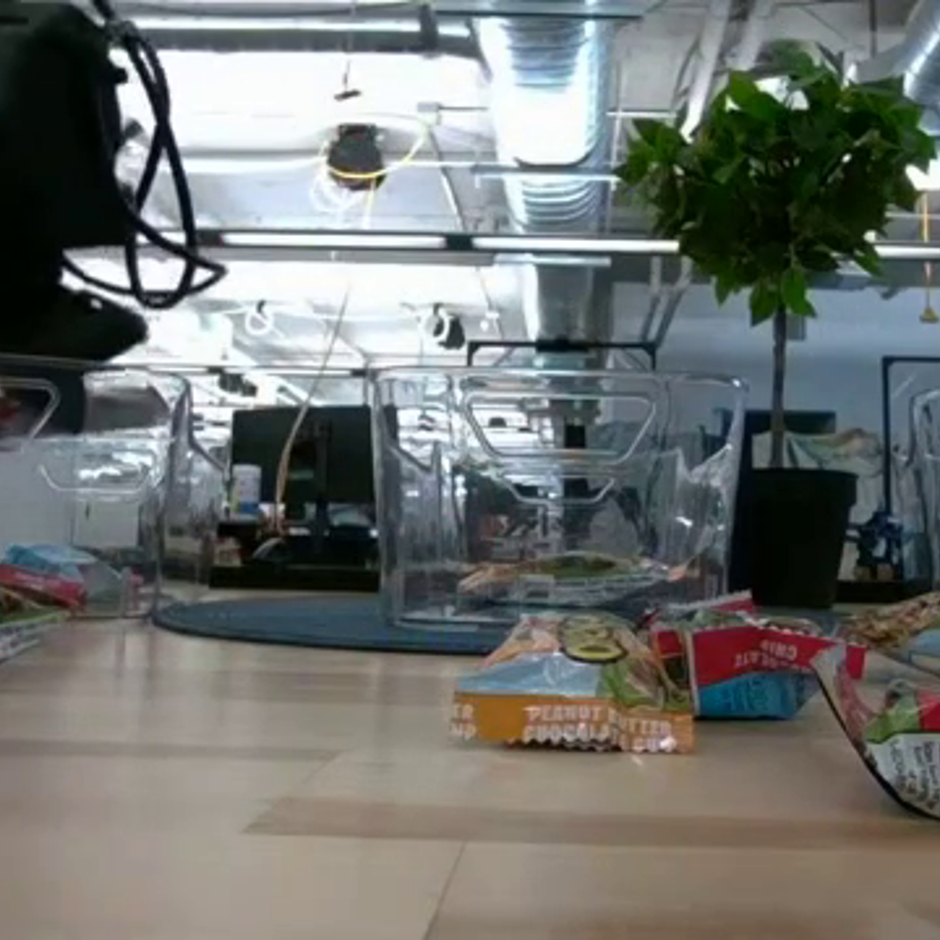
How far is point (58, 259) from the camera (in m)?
0.423
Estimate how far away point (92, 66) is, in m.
0.346
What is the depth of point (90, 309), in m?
0.388
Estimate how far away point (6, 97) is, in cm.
31.1
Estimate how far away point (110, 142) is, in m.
0.359
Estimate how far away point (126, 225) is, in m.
0.450
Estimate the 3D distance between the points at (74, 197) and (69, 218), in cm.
1.1
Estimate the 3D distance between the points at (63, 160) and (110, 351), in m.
0.089
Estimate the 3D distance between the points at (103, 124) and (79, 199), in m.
0.087
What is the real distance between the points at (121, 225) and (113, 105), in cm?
10.1
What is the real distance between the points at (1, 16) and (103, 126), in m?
0.051
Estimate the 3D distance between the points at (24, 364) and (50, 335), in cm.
1.6
